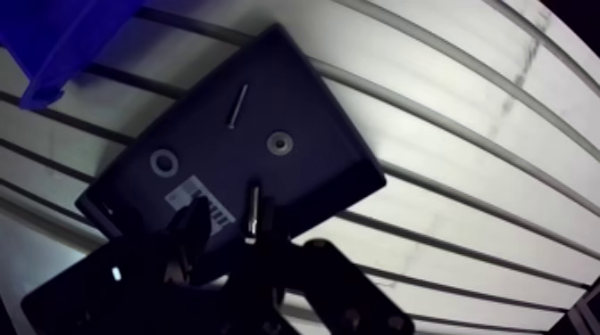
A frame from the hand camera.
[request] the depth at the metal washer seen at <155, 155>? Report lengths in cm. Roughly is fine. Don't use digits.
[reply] twenty-four centimetres
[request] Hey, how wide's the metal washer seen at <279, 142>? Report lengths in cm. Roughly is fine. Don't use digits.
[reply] two centimetres
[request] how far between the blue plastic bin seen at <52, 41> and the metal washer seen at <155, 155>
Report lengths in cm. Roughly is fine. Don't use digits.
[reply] thirteen centimetres
